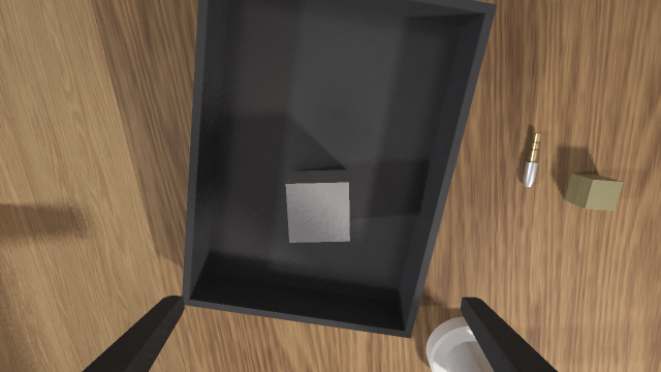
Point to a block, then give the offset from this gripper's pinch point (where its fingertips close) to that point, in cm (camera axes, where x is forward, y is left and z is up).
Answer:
[318, 206], offset (19.6, 0.9, 1.8)

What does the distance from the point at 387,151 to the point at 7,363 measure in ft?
6.452

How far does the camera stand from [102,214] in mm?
1239

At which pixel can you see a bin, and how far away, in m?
(325, 115), 0.333 m

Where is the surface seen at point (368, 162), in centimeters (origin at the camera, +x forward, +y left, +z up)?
(34.5, -4.0, 2.4)

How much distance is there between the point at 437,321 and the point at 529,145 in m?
0.226

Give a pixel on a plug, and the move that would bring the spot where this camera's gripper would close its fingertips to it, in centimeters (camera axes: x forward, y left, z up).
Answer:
[532,162], offset (23.4, -20.8, 6.0)

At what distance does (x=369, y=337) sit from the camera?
401 mm

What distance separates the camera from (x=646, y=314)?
0.389 m

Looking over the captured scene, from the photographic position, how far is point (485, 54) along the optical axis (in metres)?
0.320

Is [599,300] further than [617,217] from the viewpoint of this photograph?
Yes

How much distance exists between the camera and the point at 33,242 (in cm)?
127.0

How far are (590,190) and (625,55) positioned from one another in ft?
0.444

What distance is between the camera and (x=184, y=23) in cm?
31.6

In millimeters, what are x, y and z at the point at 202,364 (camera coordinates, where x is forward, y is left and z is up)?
(413, 160, -224)

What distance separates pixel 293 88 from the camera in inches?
12.88

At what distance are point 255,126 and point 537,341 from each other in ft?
1.369

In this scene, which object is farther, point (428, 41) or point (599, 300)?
point (599, 300)

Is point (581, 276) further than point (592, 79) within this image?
Yes

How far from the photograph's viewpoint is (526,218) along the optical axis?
1.184 ft
